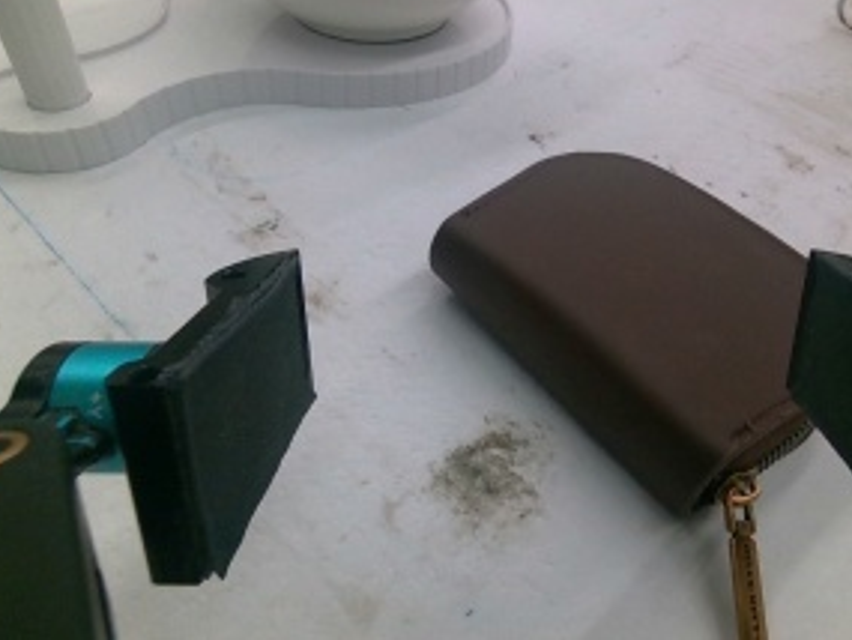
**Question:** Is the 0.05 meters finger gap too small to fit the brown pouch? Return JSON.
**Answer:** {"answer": true}

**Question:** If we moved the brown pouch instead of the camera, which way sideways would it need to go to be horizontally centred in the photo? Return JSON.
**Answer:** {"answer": "left"}

